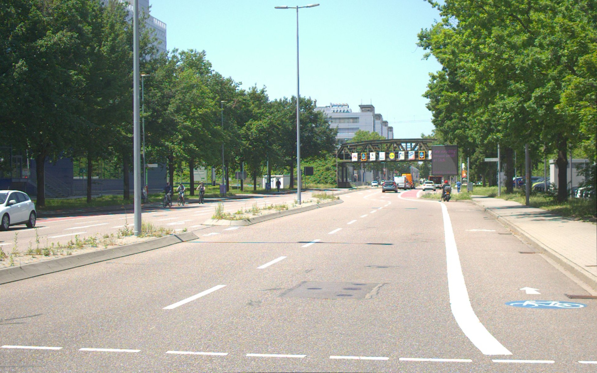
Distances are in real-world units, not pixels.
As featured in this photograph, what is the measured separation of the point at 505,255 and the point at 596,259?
315 cm

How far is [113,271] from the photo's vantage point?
1745cm

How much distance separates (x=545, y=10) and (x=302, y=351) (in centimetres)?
3124

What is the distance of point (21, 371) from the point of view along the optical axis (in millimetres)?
8269

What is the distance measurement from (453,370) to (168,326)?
352cm

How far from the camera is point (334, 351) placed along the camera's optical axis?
9.67 meters

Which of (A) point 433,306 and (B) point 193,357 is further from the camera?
(A) point 433,306

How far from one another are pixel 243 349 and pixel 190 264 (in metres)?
9.72

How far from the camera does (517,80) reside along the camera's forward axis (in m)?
43.2

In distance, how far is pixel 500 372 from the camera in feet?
27.8

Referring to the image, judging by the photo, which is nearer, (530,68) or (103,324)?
(103,324)

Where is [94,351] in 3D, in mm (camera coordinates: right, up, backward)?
(-1754, -1461, -9274)

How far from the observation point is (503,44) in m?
36.0

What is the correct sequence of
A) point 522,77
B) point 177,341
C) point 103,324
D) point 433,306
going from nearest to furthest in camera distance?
point 177,341 → point 103,324 → point 433,306 → point 522,77

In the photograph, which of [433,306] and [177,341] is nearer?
[177,341]

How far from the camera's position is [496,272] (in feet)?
60.7

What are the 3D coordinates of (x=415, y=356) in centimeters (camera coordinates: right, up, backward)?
(104, -151, -935)

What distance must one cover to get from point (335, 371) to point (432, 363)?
2.99ft

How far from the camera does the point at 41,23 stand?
62.7 meters

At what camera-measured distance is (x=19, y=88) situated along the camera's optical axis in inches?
2328

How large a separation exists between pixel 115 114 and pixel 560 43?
42589 millimetres

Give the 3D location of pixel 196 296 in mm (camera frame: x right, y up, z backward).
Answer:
(-1311, -1484, -13969)

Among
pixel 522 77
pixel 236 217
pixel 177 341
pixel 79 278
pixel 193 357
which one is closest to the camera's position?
pixel 193 357
